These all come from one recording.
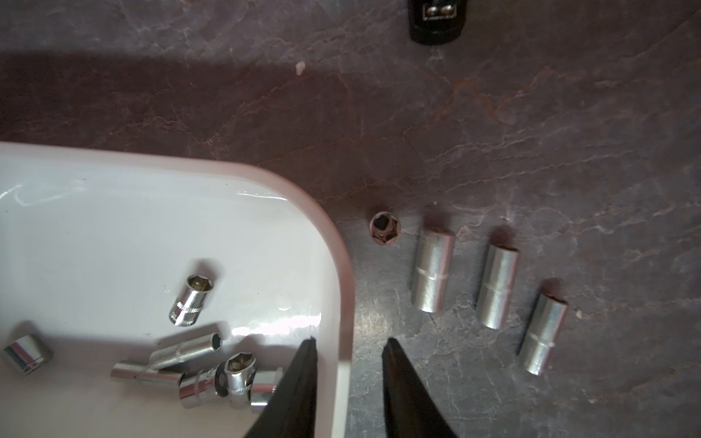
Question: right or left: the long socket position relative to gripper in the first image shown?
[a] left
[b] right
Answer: [b] right

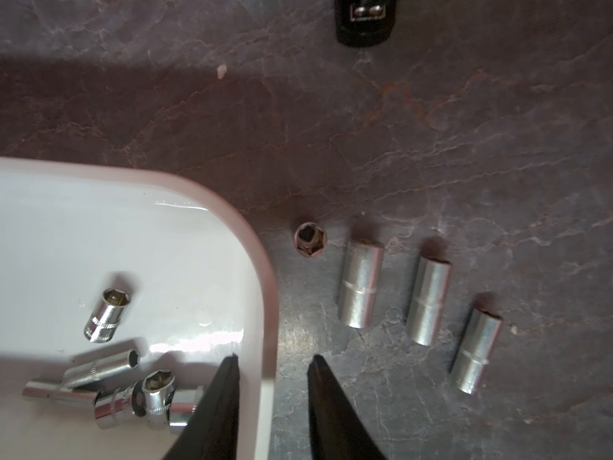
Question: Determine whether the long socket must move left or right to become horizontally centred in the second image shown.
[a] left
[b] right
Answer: [a] left

